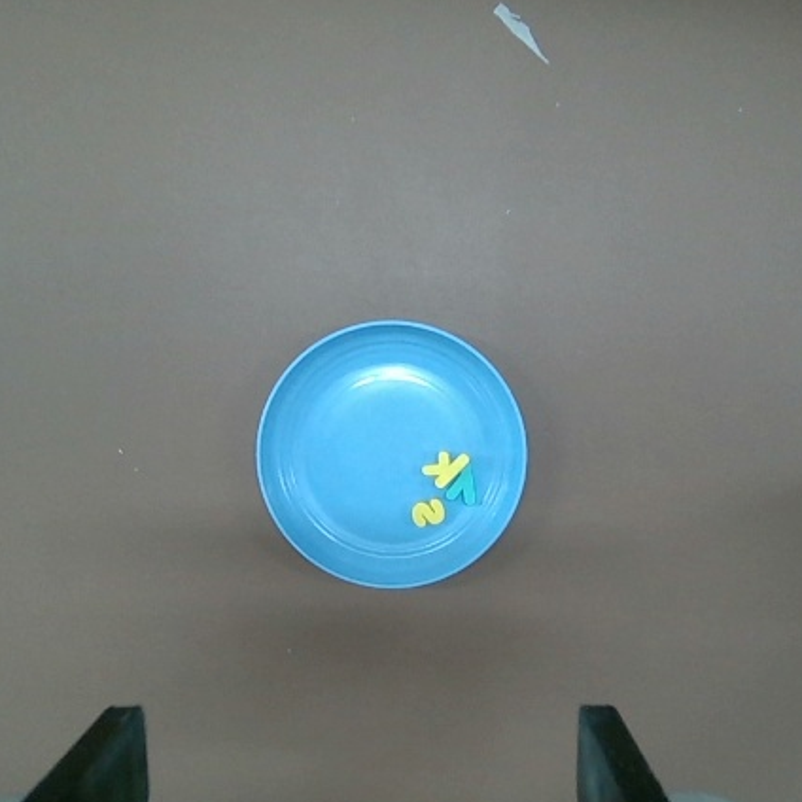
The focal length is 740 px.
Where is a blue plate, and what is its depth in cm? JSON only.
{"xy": [390, 435], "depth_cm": 55.2}
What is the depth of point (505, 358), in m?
0.552
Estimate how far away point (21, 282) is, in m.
0.544
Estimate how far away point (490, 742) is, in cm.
58.5
